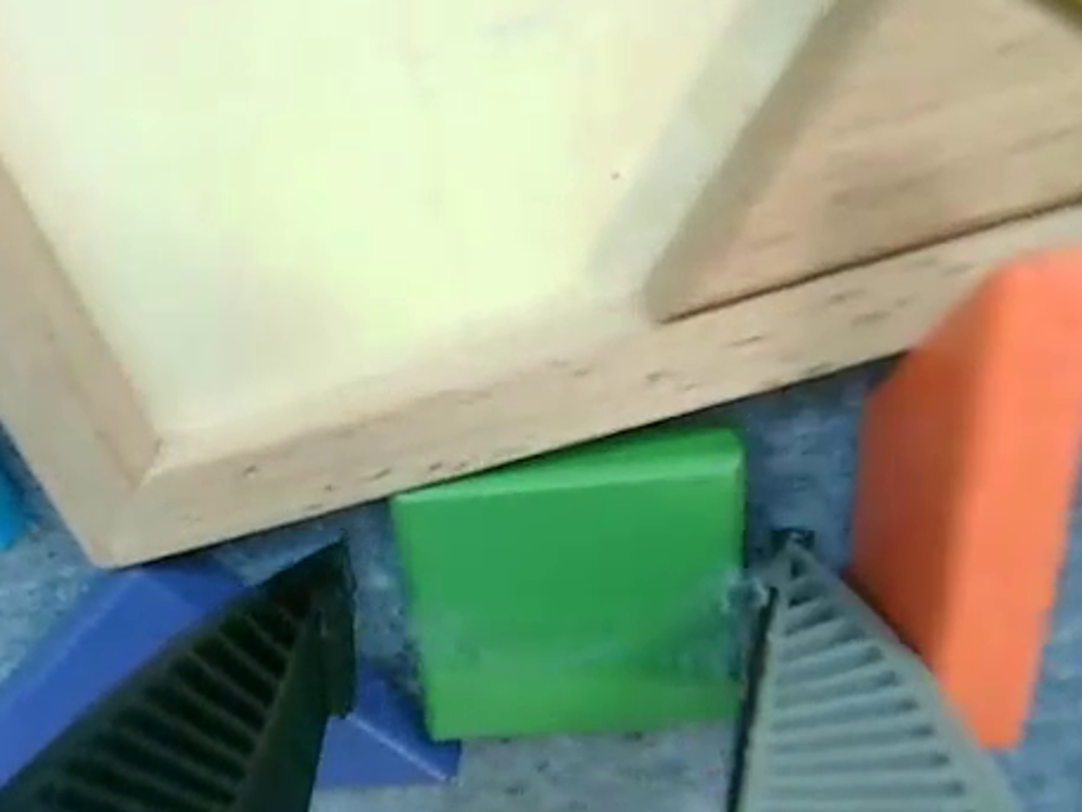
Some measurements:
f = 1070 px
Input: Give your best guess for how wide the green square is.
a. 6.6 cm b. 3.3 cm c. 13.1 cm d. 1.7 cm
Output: b
